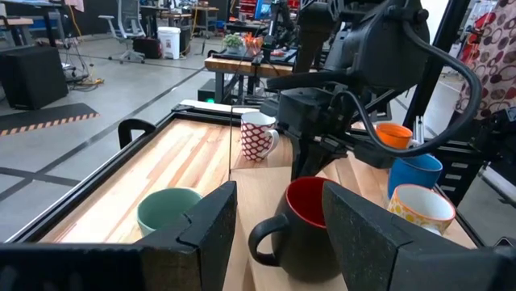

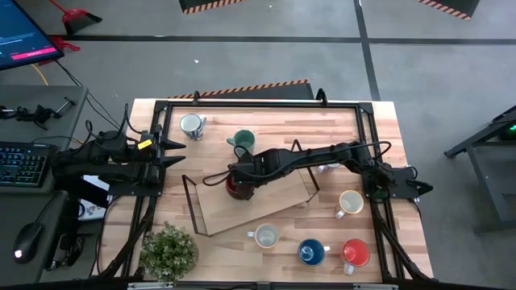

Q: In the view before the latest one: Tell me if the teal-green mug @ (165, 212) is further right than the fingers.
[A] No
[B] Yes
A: A
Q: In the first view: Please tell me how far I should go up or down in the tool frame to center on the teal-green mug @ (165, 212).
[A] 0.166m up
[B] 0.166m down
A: B
